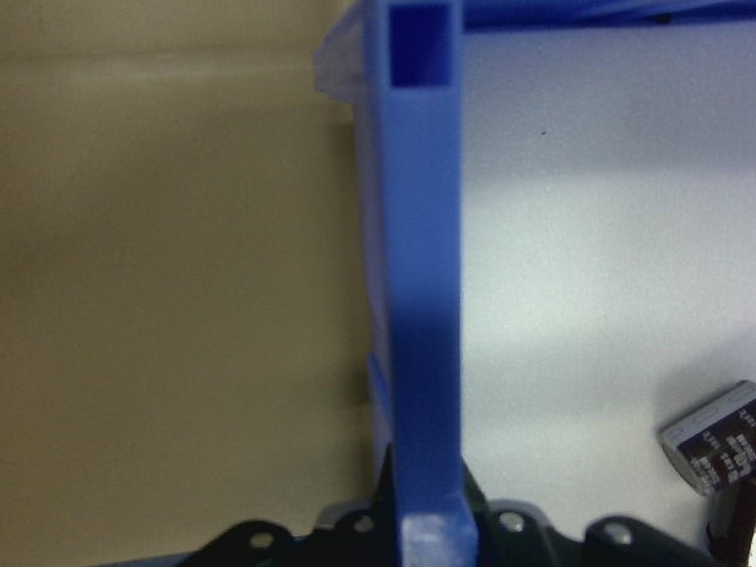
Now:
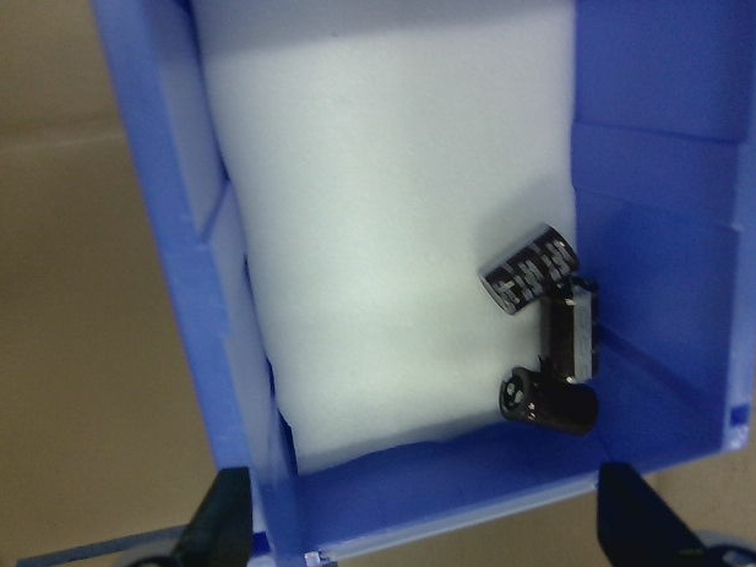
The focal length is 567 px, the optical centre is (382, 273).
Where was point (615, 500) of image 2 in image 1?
on the gripper
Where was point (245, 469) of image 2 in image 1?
on the gripper
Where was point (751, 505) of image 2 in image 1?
out of view
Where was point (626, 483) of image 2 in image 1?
on the gripper
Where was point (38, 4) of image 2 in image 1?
out of view
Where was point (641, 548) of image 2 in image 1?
on the gripper
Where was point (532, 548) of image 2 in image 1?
out of view
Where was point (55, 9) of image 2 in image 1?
out of view
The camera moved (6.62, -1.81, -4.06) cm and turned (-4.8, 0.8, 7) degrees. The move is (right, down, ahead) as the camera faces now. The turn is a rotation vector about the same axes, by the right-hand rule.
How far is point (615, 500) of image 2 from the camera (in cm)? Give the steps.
In image 1: it moves with the camera, so can't triangulate
Depth by eye: about 13.4 cm
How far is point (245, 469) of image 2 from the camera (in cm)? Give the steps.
In image 1: it moves with the camera, so can't triangulate
Depth by eye: about 14.0 cm
